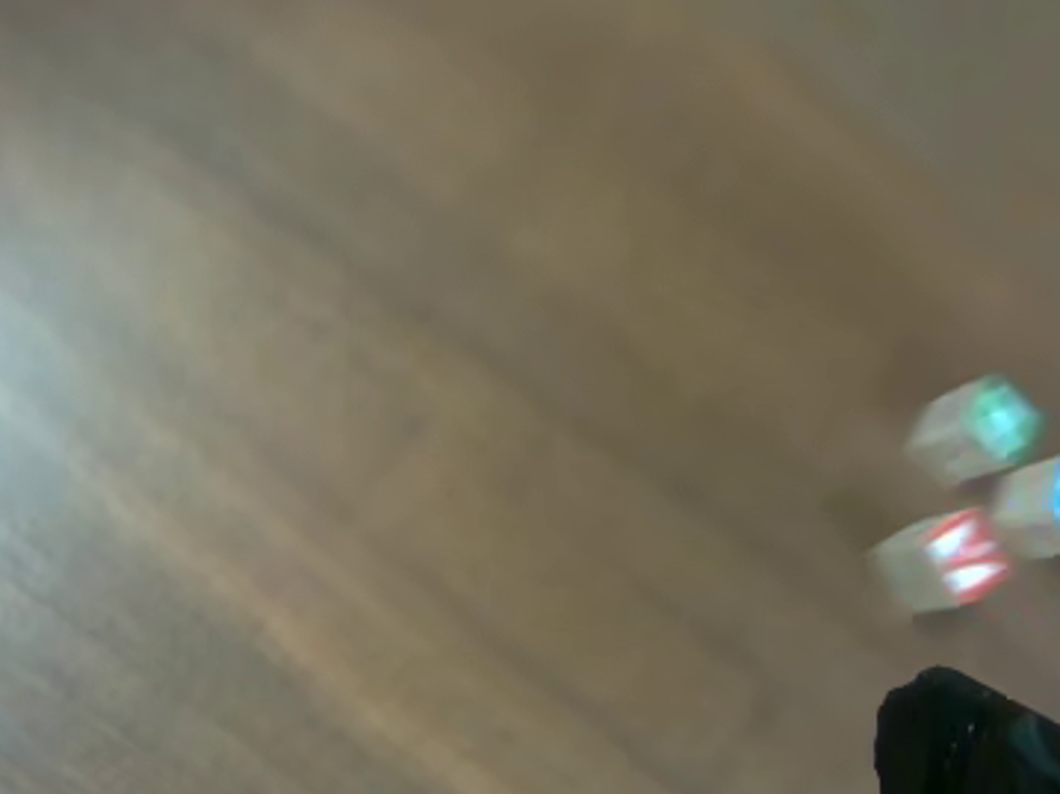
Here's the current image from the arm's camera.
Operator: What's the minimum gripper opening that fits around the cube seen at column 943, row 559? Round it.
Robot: 4 centimetres
